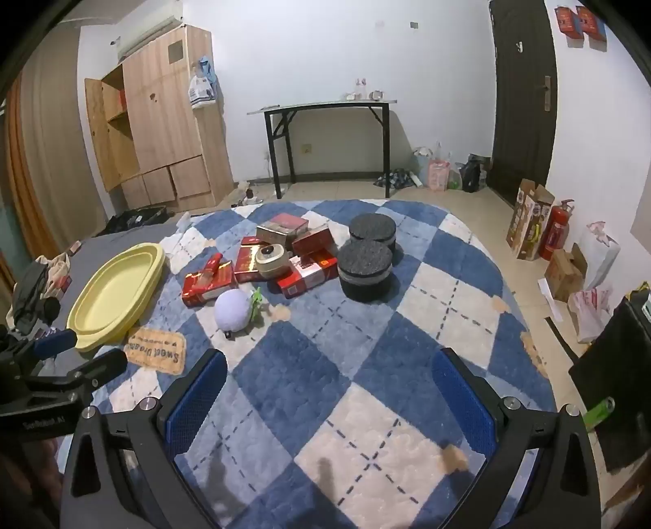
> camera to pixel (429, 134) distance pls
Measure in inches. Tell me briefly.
Pixel (429, 134) lies at roughly 72 inches from the camera.
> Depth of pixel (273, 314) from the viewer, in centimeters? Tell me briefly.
From the viewpoint of this photo, pixel (273, 314) is 33 centimeters away.
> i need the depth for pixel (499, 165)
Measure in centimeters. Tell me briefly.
From the viewpoint of this photo, pixel (499, 165) is 167 centimeters away.
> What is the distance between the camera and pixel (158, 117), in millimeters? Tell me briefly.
The depth of pixel (158, 117) is 1365 millimeters.
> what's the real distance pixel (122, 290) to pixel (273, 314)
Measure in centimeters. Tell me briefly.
A straight line from pixel (122, 290) to pixel (273, 314) would be 43 centimeters long.
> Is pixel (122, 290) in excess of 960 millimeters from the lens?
No
